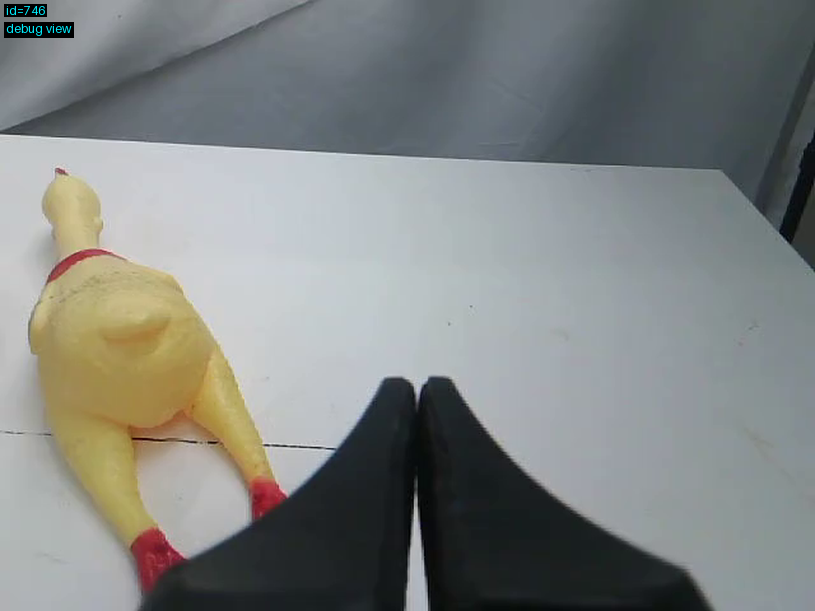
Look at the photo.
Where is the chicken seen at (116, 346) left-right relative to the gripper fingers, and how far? Left by 136 millimetres.
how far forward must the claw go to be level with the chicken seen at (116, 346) About 168 millimetres.
